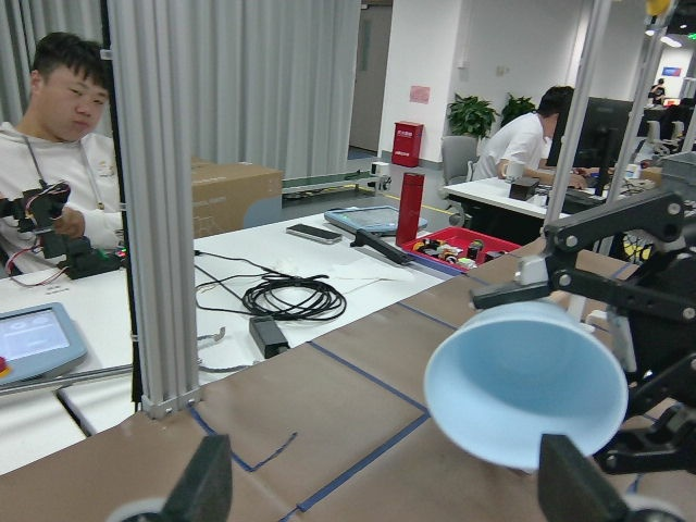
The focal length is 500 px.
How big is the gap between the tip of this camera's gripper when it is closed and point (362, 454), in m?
0.471

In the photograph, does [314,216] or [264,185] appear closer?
[314,216]

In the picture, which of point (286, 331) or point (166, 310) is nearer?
point (166, 310)

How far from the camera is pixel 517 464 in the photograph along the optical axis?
284 mm

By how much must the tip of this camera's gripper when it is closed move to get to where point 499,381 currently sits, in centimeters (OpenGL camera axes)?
(8.2, -1.7, -15.8)

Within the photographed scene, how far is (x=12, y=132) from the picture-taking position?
1.357 m

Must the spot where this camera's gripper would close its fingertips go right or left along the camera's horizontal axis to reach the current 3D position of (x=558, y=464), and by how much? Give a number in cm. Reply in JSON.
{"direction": "right", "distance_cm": 4.2}

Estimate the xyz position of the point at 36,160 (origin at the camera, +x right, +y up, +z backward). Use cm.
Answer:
(-85.5, 28.0, -137.0)

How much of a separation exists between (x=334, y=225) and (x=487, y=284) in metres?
0.640

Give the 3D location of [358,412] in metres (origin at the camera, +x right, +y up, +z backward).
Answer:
(0.010, -0.198, -0.669)

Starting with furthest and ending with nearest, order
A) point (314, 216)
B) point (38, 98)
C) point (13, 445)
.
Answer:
point (314, 216) > point (38, 98) > point (13, 445)

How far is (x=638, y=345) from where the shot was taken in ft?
0.970

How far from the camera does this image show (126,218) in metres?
0.528

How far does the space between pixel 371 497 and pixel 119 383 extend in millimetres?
465

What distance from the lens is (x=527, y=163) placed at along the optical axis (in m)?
2.642

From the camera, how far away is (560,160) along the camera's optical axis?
53.40 inches

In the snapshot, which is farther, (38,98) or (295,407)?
(38,98)

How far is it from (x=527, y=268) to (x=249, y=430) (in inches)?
17.19

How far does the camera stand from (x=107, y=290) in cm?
107.9

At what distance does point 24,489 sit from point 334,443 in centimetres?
32.7

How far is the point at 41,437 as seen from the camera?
671 millimetres

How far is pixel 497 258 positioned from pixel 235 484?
922 mm

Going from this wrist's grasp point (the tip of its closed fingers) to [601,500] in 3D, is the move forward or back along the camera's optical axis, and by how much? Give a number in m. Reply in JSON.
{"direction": "back", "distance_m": 0.049}

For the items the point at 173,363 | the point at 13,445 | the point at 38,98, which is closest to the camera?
the point at 173,363

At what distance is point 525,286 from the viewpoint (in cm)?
31.2

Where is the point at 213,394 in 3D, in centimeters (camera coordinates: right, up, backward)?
(-18.3, -17.5, -67.3)

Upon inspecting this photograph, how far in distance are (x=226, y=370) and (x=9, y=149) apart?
3.205 feet
